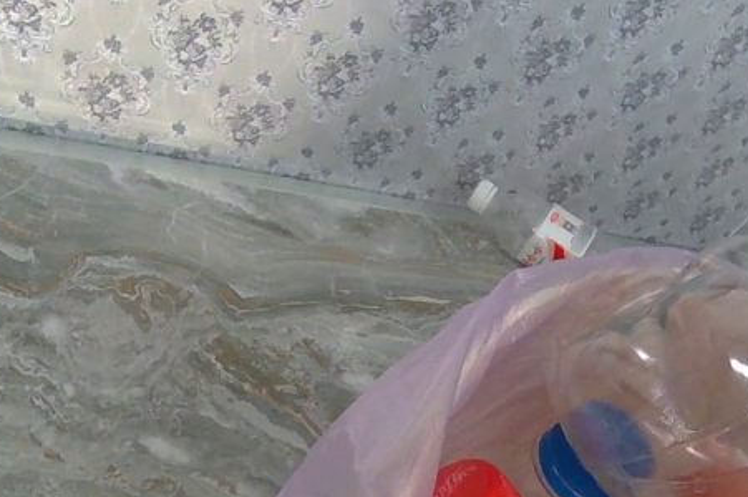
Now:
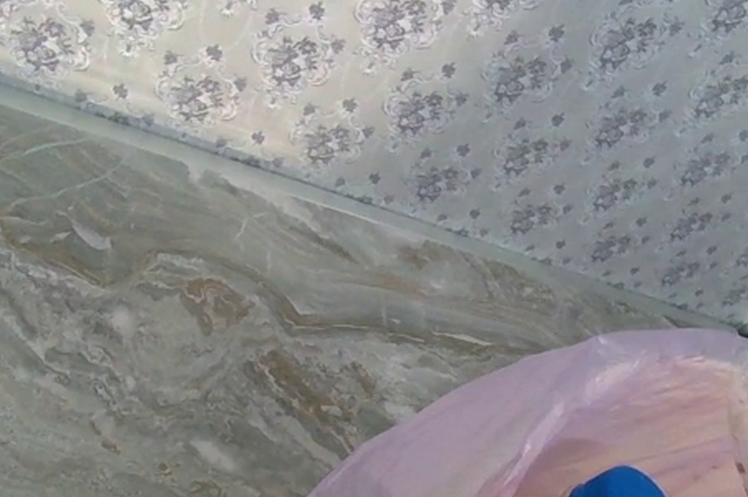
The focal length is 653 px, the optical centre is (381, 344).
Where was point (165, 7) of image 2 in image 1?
[50, 3]
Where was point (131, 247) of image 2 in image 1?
[56, 254]
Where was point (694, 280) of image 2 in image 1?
[656, 210]
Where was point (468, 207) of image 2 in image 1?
[409, 168]
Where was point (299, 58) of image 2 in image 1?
[201, 37]
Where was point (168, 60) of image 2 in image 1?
[67, 60]
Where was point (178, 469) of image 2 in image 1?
[128, 469]
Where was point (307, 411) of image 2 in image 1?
[260, 393]
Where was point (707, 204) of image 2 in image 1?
[653, 128]
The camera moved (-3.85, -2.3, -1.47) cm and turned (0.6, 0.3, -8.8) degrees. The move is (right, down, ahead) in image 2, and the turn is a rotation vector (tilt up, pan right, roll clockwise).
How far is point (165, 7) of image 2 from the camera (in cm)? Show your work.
In image 1: (50, 3)
Lens distortion: small
With the camera's turn undone = (50, 3) rotated by (-0.6, -0.3, 8.8) degrees = (103, -36)
Disparity in x = 103 - 165 = -62 px
Pixels from centre = 103 - 381 = -278 px
Depth = (focal length · move right - pixels from centre · move ahead) / disparity = (653 · (-3.85) - (-278) · (-1.47)) / (-62) = (-2514.05 - 408.66) / (-62) = -2922.71 / (-62) = 47.1 cm
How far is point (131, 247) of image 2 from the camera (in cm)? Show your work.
In image 1: (56, 254)
Lens distortion: small
With the camera's turn undone = (56, 254) rotated by (-0.6, -0.3, 8.8) degrees = (69, 212)
Disparity in x = 69 - 131 = -62 px
Pixels from centre = 69 - 381 = -312 px
Depth = (focal length · move right - pixels from centre · move ahead) / disparity = (653 · (-3.85) - (-312) · (-1.47)) / (-62) = (-2514.05 - 458.64) / (-62) = -2972.69 / (-62) = 47.9 cm
